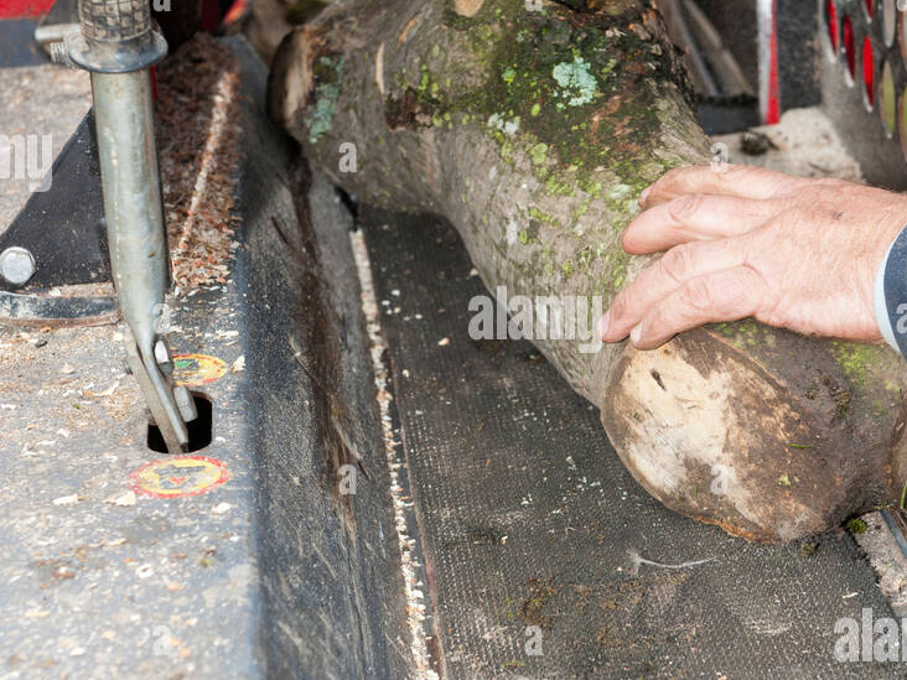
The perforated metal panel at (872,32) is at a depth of 1.7 meters.
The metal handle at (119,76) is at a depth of 1.3 meters.
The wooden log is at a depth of 1.5 meters.
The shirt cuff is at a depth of 1.3 meters.
